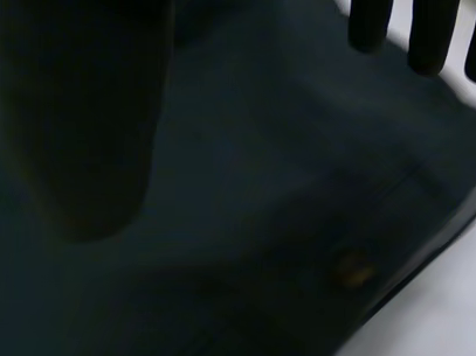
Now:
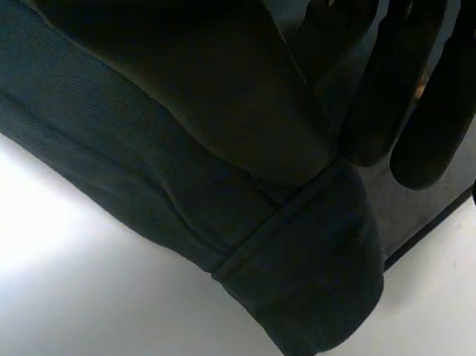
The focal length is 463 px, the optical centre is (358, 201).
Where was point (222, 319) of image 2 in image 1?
out of view
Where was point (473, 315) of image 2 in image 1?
out of view
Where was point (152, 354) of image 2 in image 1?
out of view
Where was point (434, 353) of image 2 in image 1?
out of view
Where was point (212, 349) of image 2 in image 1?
out of view
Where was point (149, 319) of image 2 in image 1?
out of view
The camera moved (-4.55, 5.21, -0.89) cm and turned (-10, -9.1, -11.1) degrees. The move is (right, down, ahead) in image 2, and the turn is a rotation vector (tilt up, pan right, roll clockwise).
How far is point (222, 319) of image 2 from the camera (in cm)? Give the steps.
Same point in image 1: out of view, so can't triangulate
Depth ≈ 15.0 cm
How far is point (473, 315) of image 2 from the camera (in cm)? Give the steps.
Same point in image 1: out of view, so can't triangulate
Depth ≈ 19.2 cm
